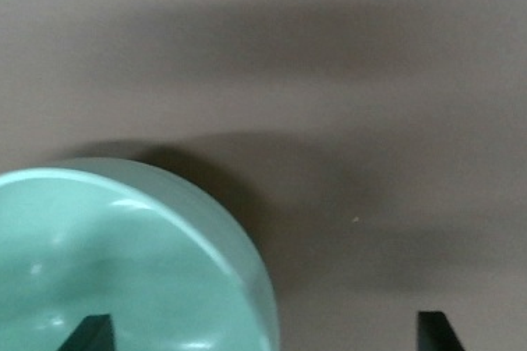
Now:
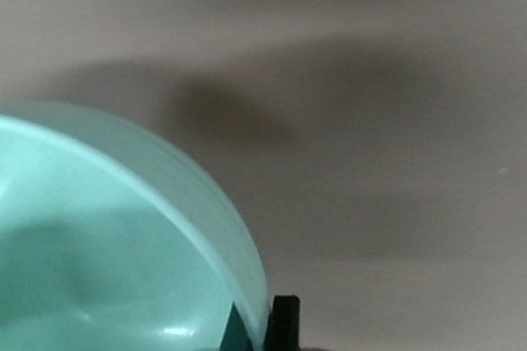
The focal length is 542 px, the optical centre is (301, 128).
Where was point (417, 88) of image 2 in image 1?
[280, 144]
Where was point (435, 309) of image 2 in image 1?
[310, 345]
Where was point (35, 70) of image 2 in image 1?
out of view
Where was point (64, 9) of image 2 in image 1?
out of view
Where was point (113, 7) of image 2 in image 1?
[30, 69]
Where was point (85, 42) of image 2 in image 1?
[6, 98]
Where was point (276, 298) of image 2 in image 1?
on the gripper
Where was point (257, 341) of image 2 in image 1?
on the gripper
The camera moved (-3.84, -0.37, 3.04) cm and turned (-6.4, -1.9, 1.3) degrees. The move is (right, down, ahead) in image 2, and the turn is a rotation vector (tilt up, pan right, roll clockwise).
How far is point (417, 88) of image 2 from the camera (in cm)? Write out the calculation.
Same point in image 1: (280, 144)
Lens distortion: small
With the camera's turn undone = (280, 144) rotated by (6.4, 1.9, -1.3) degrees = (298, 84)
Parallax in x = 298 − 417 = -119 px
Pixels from centre = 298 − 301 = -3 px
Depth = (focal length × move right − pixels from centre × move ahead) / parallax = (542 × (-3.84) − (-3) × 3.04) / (-119) = (-2081.28 − (-9.12)) / (-119) = -2072.16 / (-119) = 17.4 cm
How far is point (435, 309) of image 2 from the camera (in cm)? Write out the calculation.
Same point in image 1: (310, 345)
Lens distortion: small
With the camera's turn undone = (310, 345) rotated by (6.4, 1.9, -1.3) degrees = (331, 277)
Parallax in x = 331 − 435 = -104 px
Pixels from centre = 331 − 301 = 30 px
Depth = (focal length × move right − pixels from centre × move ahead) / parallax = (542 × (-3.84) − 30 × 3.04) / (-104) = (-2081.28 − 91.2) / (-104) = -2172.48 / (-104) = 20.9 cm
